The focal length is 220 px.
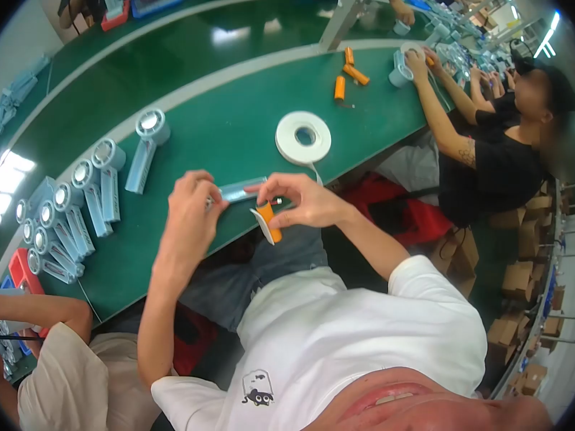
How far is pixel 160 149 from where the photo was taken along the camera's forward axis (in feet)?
1.165

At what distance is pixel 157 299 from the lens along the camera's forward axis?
24.4 centimetres

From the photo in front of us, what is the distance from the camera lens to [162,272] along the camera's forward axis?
9.75 inches

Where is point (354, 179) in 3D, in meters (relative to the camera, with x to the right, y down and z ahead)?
(0.351, -0.191, 1.121)

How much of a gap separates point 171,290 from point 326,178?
1.111 feet

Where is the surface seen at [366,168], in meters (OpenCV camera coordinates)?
(0.390, -0.234, 1.031)

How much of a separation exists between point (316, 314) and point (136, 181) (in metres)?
0.416

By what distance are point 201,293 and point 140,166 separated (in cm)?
38.5

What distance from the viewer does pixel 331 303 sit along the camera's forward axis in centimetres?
43.4

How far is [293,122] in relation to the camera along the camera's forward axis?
15.67 inches

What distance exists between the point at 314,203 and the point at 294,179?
0.046 meters

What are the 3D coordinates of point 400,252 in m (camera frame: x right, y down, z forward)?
(0.236, 0.078, 0.415)

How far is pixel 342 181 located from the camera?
116.7 cm

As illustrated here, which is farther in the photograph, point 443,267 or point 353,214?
point 443,267

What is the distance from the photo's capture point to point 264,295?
0.537 meters

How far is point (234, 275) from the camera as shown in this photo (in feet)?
1.911

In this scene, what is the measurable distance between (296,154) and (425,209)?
65.3 cm

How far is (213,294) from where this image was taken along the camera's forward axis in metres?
0.557

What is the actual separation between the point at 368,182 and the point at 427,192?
1.345 feet
